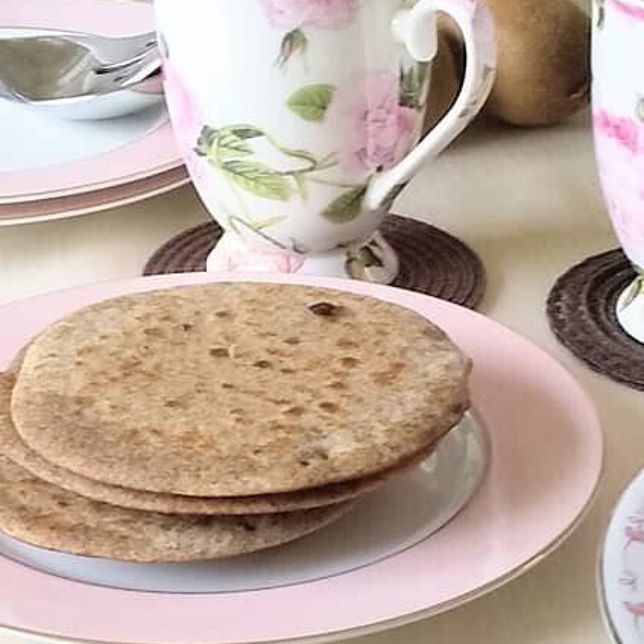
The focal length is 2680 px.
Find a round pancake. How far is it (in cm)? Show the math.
Pixel: (237, 388)
Endpoints: (9, 398), (467, 381)
Size in pixels = √((467 - 9)² + (398 - 381)²) = 458 px
True size ≈ 12.1 cm
Distance = focal length · true size / size in pixels = 2680 · 12.1 / 458 = 70.8 cm
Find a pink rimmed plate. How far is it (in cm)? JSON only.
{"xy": [213, 615], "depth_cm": 66.6}
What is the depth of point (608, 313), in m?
0.821
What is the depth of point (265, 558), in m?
0.691
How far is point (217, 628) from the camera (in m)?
0.662
